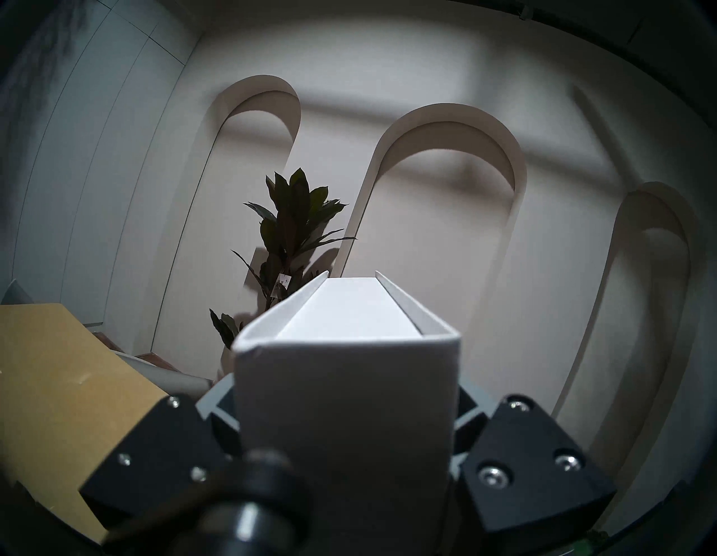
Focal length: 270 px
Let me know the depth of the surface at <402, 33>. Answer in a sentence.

By my estimate, the surface at <402, 33> is 1.45 meters from the camera.

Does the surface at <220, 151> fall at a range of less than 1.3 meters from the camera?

no

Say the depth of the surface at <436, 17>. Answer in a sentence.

Seen from the camera, the surface at <436, 17> lies at a depth of 1.41 meters.

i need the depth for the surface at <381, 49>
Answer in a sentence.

Relative to the camera, the surface at <381, 49> sits at a depth of 1.47 meters.

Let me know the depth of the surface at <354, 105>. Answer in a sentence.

Seen from the camera, the surface at <354, 105> lies at a depth of 1.49 meters.

